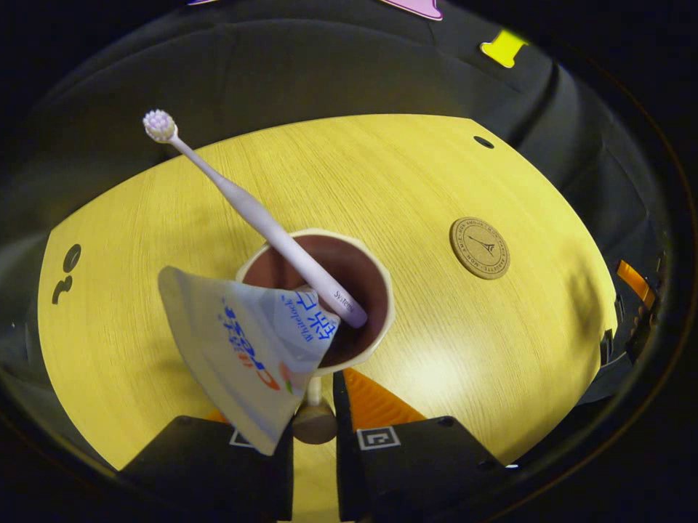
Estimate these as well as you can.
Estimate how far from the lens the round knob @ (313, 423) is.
approximately 0.075 metres
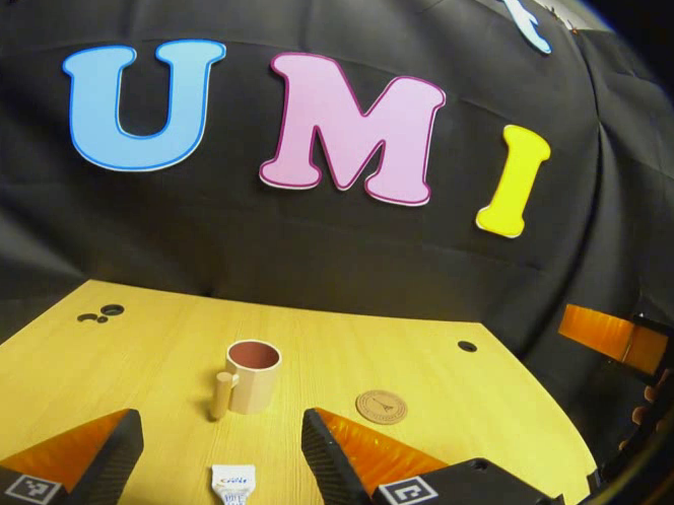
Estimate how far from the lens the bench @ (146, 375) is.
approximately 0.399 metres
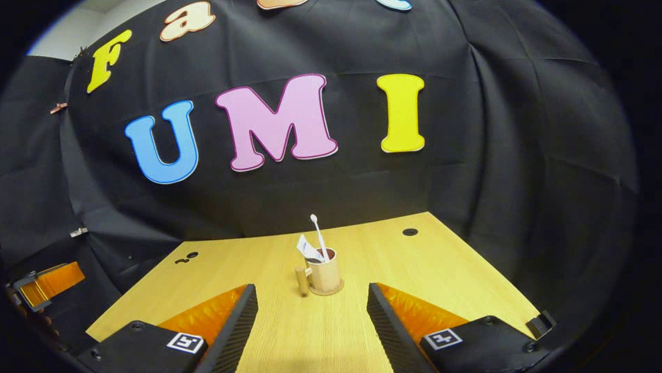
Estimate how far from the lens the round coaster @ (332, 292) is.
approximately 0.503 metres
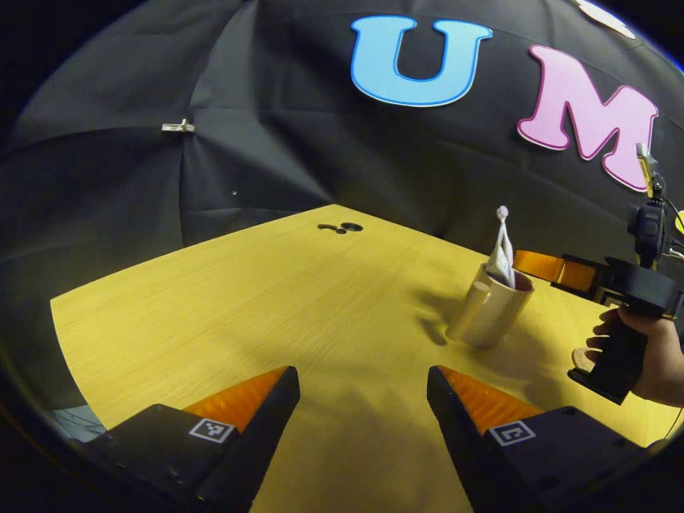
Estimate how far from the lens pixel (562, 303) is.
approximately 0.373 metres
